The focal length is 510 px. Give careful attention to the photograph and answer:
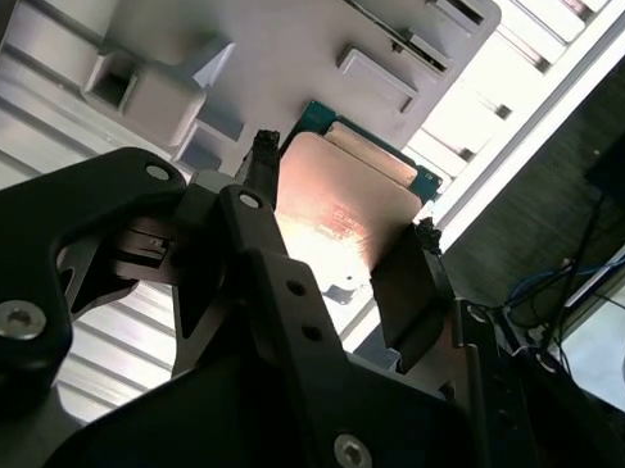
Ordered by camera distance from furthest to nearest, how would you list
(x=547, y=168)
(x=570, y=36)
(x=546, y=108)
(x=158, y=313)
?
1. (x=547, y=168)
2. (x=158, y=313)
3. (x=546, y=108)
4. (x=570, y=36)

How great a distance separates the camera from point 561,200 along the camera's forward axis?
1324 millimetres

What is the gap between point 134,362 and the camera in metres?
0.482

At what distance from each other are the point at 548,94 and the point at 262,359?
0.363 m

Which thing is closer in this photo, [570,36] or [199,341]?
[199,341]

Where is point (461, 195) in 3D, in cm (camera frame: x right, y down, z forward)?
(11.7, -3.0, 40.6)

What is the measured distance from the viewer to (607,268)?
1.129m

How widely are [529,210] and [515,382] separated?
135.4 centimetres

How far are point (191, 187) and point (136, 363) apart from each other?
419 millimetres

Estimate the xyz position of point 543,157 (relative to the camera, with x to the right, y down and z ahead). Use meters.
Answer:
(0.569, -0.190, 1.269)

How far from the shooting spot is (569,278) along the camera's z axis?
1.225 meters

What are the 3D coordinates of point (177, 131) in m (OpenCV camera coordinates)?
(-0.062, -0.047, 0.231)

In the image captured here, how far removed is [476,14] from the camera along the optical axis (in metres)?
0.318

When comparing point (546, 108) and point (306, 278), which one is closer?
point (306, 278)

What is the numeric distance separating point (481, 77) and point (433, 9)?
6.1 centimetres

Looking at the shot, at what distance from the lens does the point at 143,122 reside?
228 millimetres

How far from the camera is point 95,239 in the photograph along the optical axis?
0.290 ft

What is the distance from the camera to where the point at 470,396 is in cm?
8.7

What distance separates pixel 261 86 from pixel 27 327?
0.318 meters

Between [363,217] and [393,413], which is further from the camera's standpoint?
[363,217]

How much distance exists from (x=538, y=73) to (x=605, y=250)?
1.199m

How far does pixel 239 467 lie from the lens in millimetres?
63

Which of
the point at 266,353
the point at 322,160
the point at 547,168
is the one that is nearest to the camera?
the point at 266,353
